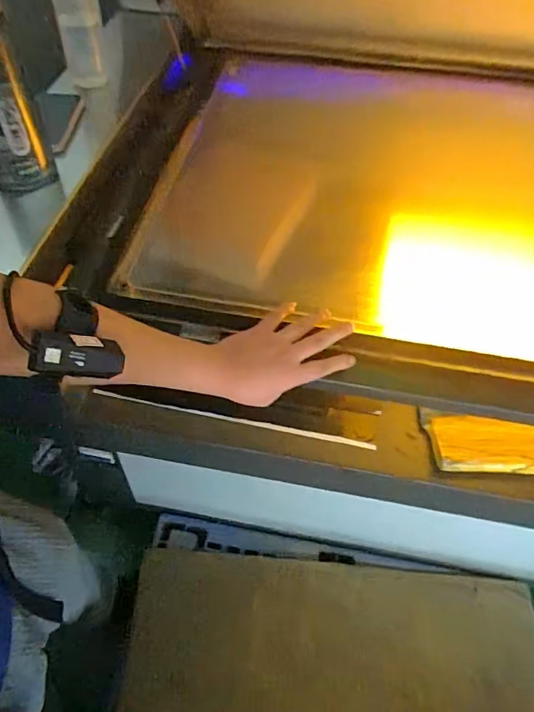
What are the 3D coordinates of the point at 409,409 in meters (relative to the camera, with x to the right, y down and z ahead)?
(0.241, 0.096, 0.846)

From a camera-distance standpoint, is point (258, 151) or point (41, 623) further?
point (258, 151)

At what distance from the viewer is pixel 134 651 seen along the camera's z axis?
3.894ft

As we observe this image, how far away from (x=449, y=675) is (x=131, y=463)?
0.926 meters

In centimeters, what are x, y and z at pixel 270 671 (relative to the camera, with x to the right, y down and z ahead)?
(0.7, 78.5, 115.1)

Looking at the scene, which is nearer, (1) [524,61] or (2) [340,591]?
(1) [524,61]

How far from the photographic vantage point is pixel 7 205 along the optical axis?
70.4cm

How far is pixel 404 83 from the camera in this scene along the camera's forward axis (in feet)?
3.647

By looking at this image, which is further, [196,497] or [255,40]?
[196,497]

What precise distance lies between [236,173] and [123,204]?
388 mm

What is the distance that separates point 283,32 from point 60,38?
0.465m

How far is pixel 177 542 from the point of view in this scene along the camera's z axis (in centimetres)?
132.9

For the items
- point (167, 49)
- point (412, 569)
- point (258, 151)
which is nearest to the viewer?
point (258, 151)

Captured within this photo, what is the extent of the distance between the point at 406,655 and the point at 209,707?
49.5 centimetres

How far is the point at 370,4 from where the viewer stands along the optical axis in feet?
3.228

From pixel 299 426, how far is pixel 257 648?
0.729m

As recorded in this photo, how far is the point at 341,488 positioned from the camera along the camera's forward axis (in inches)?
33.57

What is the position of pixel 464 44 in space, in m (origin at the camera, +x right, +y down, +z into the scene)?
(0.392, -0.618, 1.058)

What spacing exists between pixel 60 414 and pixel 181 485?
543 mm

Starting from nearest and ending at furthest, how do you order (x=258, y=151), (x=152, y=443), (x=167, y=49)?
(x=152, y=443)
(x=258, y=151)
(x=167, y=49)

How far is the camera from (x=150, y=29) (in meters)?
1.136

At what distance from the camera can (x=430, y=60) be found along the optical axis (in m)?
1.094

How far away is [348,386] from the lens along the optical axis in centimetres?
58.5
